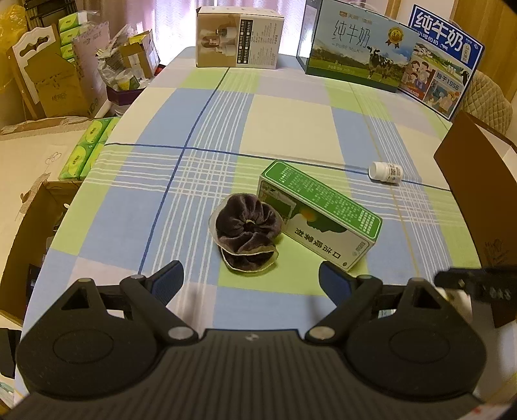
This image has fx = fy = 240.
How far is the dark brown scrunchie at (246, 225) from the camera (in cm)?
20.3
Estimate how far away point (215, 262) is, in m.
0.213
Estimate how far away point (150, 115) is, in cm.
34.4
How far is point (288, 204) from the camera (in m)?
0.208
